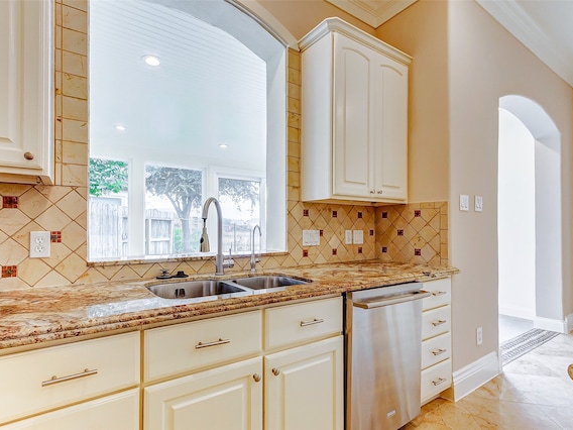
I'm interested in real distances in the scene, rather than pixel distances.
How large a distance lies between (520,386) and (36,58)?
3529mm

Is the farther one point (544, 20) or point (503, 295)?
point (503, 295)

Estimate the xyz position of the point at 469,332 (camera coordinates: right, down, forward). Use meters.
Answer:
(1.35, 0.87, 2.43)

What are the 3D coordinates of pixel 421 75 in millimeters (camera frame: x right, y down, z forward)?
(1016, -1058, 2480)

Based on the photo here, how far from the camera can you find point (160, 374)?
1095 millimetres

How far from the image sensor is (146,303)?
1172 millimetres

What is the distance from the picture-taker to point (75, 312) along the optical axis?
1.05 meters

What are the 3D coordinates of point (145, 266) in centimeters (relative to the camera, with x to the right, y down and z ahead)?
(-76, 28, 170)

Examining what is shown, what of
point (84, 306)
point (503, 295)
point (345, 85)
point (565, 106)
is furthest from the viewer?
point (503, 295)

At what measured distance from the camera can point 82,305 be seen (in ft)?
3.74

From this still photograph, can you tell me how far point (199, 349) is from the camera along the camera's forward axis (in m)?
1.18

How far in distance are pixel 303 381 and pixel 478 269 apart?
1789 millimetres

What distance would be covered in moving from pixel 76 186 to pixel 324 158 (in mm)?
1434

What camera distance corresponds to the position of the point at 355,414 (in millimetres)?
1628

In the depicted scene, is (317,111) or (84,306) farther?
(317,111)

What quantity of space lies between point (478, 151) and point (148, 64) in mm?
2973

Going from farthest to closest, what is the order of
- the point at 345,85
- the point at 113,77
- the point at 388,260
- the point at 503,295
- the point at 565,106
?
1. the point at 503,295
2. the point at 565,106
3. the point at 113,77
4. the point at 388,260
5. the point at 345,85

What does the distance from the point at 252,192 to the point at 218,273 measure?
4806 mm

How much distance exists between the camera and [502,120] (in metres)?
4.49

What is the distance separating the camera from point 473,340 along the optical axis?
2.47 meters

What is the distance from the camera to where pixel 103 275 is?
62.2 inches

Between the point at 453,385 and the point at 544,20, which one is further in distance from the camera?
the point at 544,20

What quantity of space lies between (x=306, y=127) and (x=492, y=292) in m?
2.00
